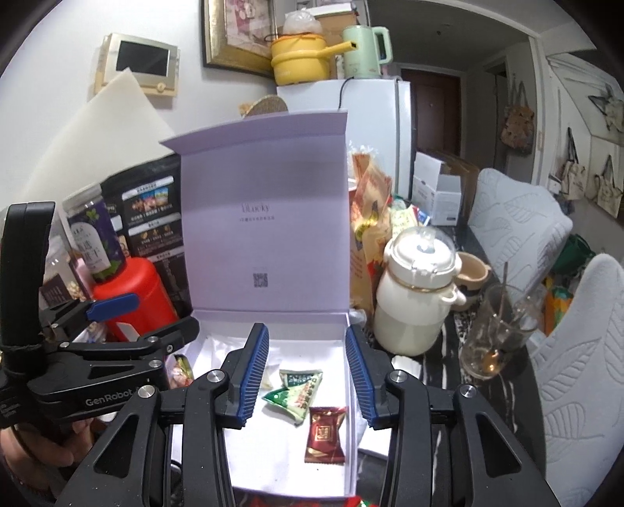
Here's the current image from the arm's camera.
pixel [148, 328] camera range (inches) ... 10
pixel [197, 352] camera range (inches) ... 12
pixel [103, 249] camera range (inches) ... 8
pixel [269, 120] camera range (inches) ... 9
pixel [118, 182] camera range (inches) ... 10
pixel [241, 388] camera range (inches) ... 3
